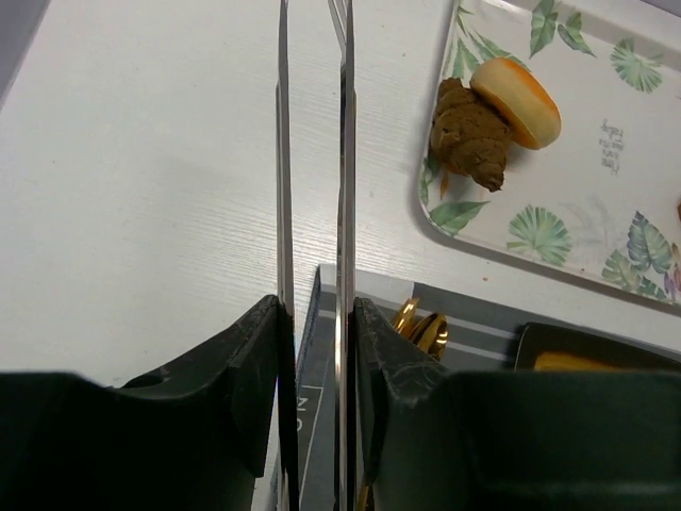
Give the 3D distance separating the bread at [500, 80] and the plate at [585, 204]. I'd say 17cm.
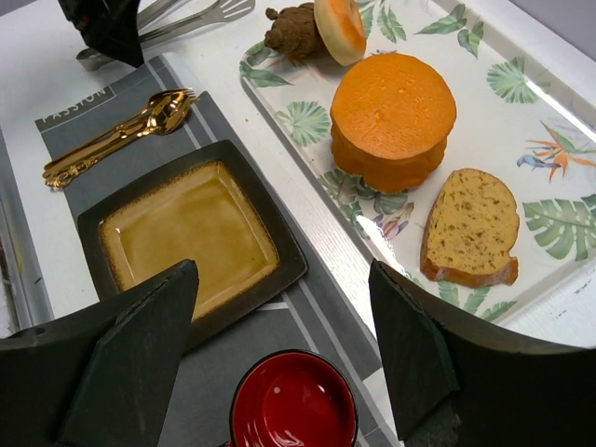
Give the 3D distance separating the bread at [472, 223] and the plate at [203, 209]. I'd say 28cm.
